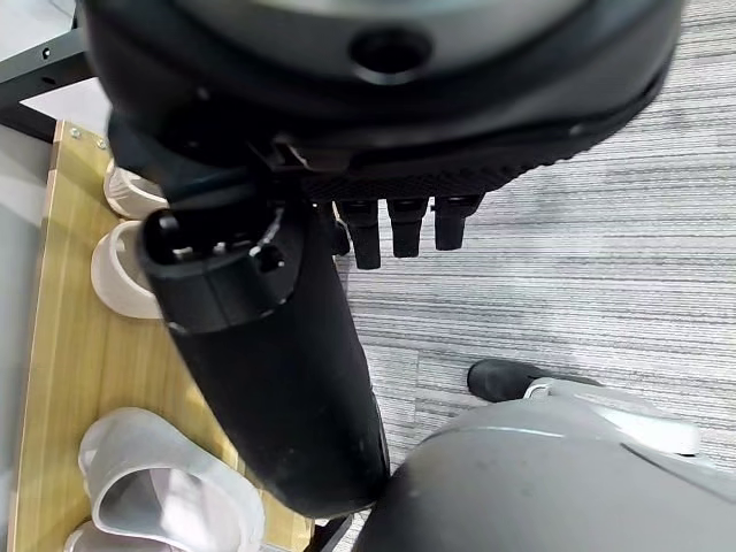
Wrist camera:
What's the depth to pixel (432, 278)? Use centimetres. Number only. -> 57.9
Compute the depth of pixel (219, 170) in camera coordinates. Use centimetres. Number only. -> 6.1
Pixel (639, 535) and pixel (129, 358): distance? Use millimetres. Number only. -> 465
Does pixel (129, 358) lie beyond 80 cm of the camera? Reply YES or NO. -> NO
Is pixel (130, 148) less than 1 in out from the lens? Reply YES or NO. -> NO
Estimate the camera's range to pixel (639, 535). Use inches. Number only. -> 3.0
